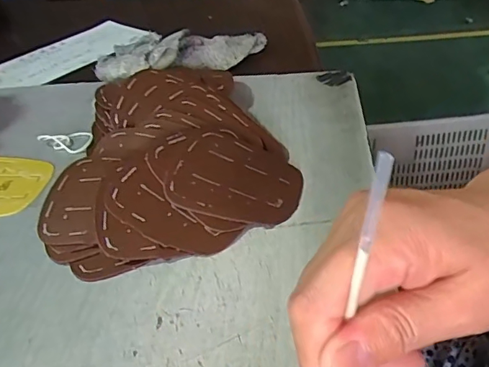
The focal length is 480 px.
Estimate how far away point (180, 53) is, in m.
0.474
